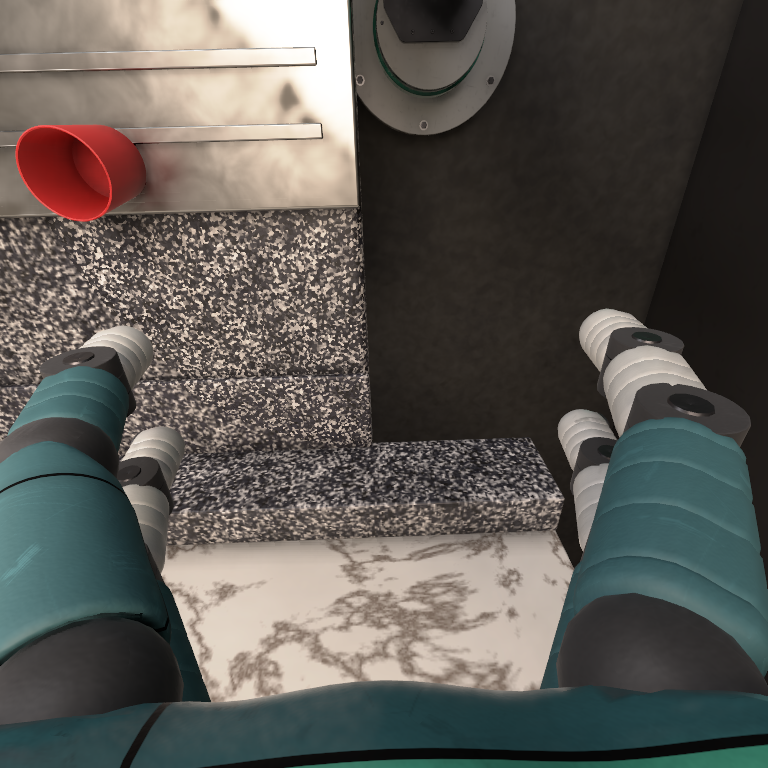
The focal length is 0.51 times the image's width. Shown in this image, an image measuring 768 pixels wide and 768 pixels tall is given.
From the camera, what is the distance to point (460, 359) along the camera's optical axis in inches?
64.72

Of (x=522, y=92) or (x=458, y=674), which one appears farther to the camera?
(x=522, y=92)

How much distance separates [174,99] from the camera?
1.485 ft

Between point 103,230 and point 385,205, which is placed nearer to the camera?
point 103,230

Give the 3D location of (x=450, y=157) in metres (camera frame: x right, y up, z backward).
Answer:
(0.212, 0.721, -1.293)

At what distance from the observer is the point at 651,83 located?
1214 mm

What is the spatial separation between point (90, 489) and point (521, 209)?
1534 millimetres

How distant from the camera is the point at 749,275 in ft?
3.723

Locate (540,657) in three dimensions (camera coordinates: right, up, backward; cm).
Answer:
(18.0, -31.4, -46.7)

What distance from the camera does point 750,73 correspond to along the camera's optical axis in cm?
111.1

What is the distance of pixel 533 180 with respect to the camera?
1.332 metres

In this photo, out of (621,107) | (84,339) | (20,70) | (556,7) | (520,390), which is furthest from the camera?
(520,390)

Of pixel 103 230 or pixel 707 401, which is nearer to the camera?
pixel 707 401

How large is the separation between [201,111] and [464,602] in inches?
26.41

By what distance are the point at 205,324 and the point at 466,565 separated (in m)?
0.514

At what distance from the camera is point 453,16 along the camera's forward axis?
1.007 m

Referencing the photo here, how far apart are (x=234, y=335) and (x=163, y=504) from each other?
53.2 cm

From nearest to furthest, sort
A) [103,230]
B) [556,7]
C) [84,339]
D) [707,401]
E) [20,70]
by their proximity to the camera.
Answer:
1. [707,401]
2. [20,70]
3. [103,230]
4. [84,339]
5. [556,7]

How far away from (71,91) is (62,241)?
18.1 centimetres

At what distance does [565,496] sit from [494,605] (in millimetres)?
1717

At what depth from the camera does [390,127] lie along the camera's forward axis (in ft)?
4.055

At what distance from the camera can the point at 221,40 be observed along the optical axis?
1.408ft

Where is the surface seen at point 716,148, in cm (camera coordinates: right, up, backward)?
(100.6, 71.2, -122.9)
